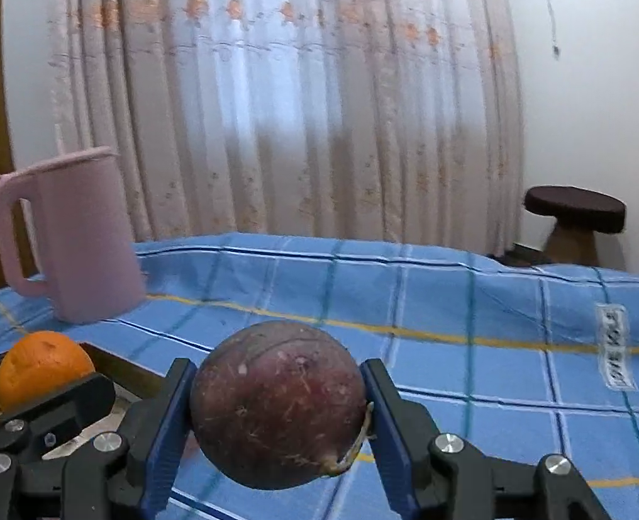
**Question:** Based on this photo, what's the distance between the spot at pixel (547, 11) and the spot at pixel (227, 26)?
A. 80.8in
B. 51.4in
**Answer:** A

**Question:** what is distance of the spot at pixel (150, 286) to the camera
A. 33.0in
B. 20.4in
**Answer:** B

**Question:** So how far is the spot at pixel (100, 273) from the spot at pixel (339, 95)?
A. 16.7in
B. 27.9in
C. 46.7in
**Answer:** C

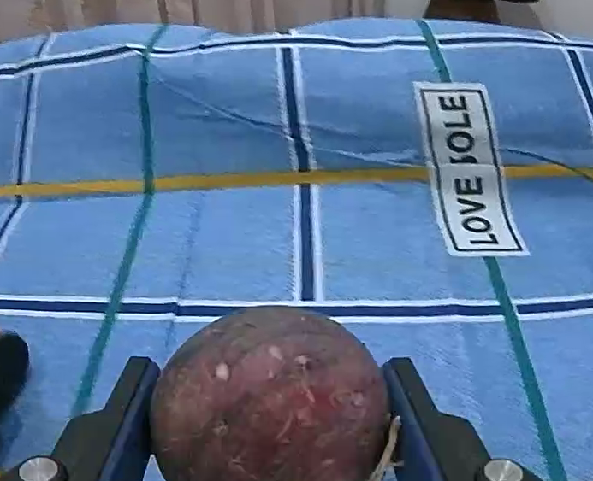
**Question:** Based on this photo, what's the distance between the spot at pixel (409, 85) and the spot at pixel (26, 296)?
A. 16.7in
B. 35.3in
C. 7.9in
**Answer:** C

**Question:** what is distance of the spot at pixel (230, 256) to the camera
A. 2.2in
B. 8.5in
C. 16.8in
D. 4.3in
**Answer:** B

**Question:** So how far is the spot at pixel (429, 85) from the spot at pixel (124, 126)?
A. 3.9in
B. 6.1in
**Answer:** B

